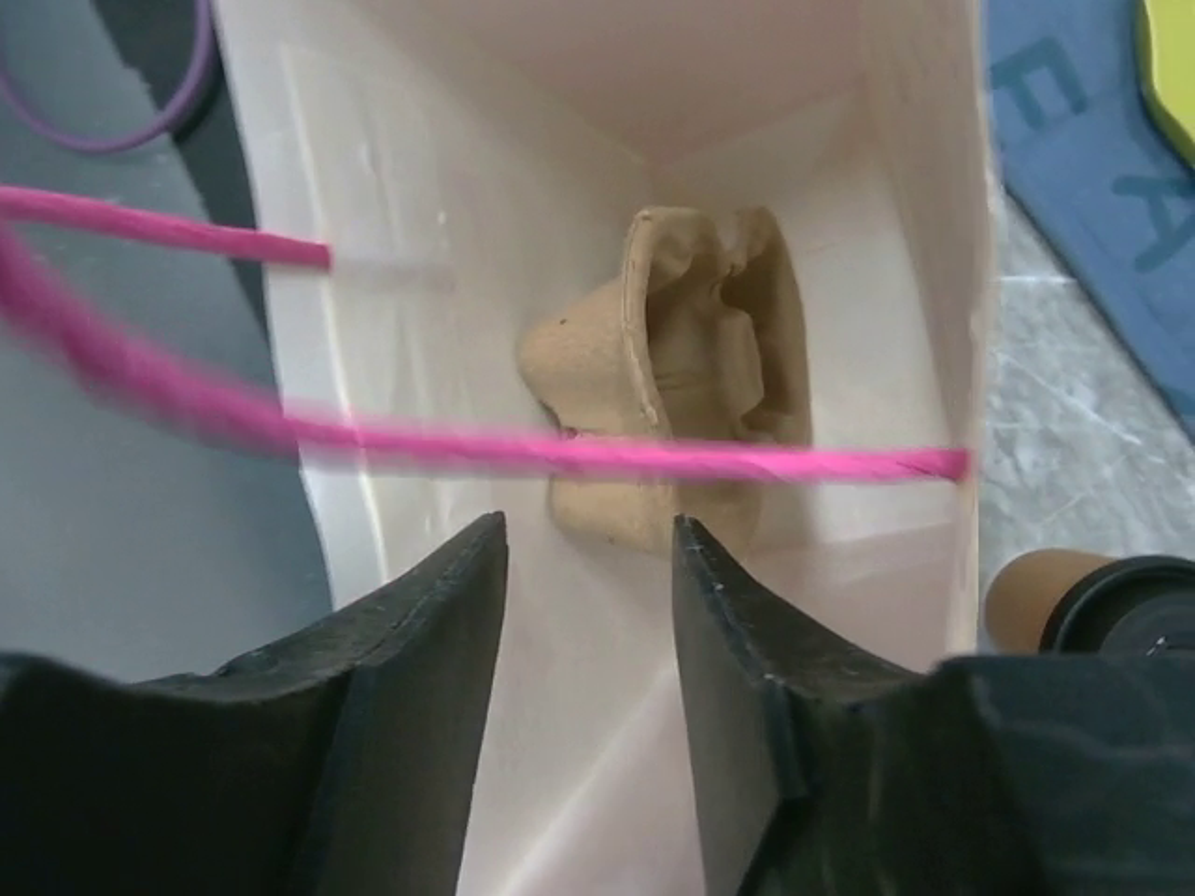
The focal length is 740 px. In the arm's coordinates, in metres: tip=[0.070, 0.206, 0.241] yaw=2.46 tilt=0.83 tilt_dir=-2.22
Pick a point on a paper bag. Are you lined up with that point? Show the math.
Paper bag: at (475, 150)
Where the gripper would land if lowered vertically: (627, 461)
Gap right in the picture ≈ -0.038 m
Gap up in the picture ≈ 0.102 m
Picture right, in the arm's axes = (cos(yaw), sin(yaw)) = (cos(2.46), sin(2.46)) = (-0.777, 0.630)
Picture up, in the arm's axes = (-sin(yaw), cos(yaw)) = (-0.630, -0.777)
Move = gap right * picture right + gap up * picture up = -0.038 * (-0.777, 0.630) + 0.102 * (-0.630, -0.777) = (-0.035, -0.103) m
Goal = tip + move = (0.070, 0.206) + (-0.035, -0.103) = (0.035, 0.103) m
Distance to move = sqrt((-0.035)^2 + (-0.103)^2) = 0.109 m
Lined up (within 0.02 m)? 0.109 >= 0.02, so no
